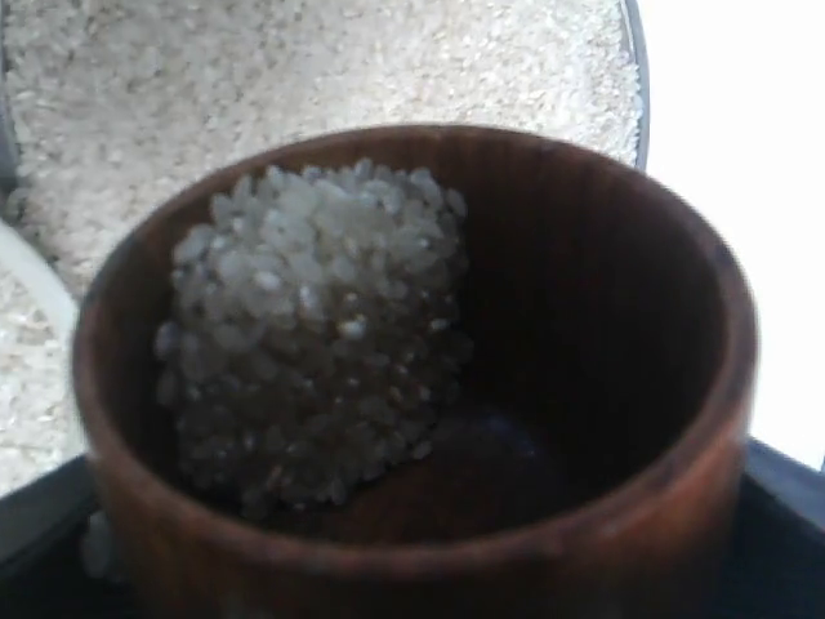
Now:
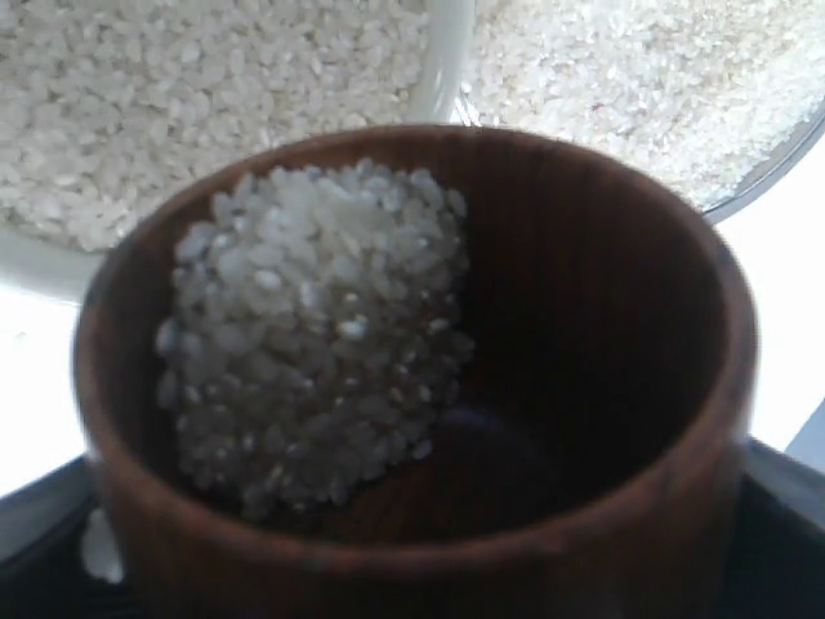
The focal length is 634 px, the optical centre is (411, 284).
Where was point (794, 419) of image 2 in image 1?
hidden
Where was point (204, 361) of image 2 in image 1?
moved
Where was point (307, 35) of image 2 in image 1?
out of view
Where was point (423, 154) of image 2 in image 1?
moved
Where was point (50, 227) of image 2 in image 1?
out of view
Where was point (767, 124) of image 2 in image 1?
hidden
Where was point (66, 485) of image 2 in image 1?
on the gripper
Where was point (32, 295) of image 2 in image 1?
out of view
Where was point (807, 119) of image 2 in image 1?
hidden
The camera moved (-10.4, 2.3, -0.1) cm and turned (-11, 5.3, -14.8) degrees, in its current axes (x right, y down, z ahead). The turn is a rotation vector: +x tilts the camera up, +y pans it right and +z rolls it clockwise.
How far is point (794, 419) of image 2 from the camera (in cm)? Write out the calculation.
Match in image 1: hidden, so can't triangulate
Depth by eye ≈ 45.6 cm
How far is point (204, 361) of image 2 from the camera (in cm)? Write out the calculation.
Match in image 1: it moved, so can't triangulate
Depth by eye ≈ 8.8 cm
